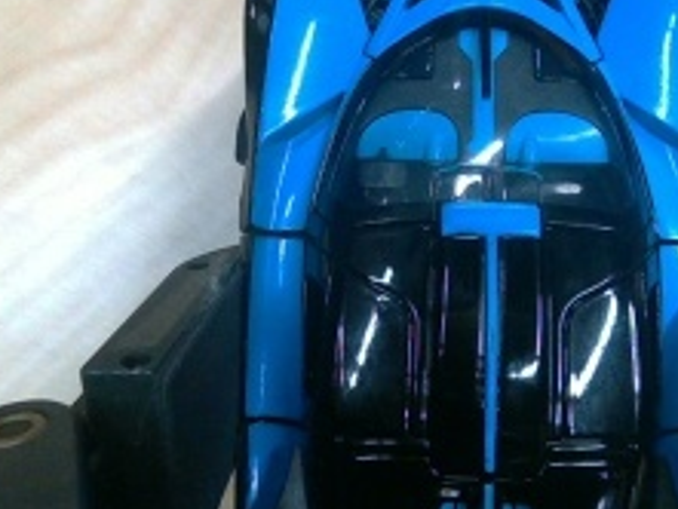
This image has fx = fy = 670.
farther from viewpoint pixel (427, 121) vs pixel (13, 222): pixel (13, 222)
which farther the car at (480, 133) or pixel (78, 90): pixel (78, 90)
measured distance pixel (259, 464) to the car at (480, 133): 5 cm
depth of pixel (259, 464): 8 cm
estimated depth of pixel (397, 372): 8 cm
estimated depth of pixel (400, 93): 9 cm
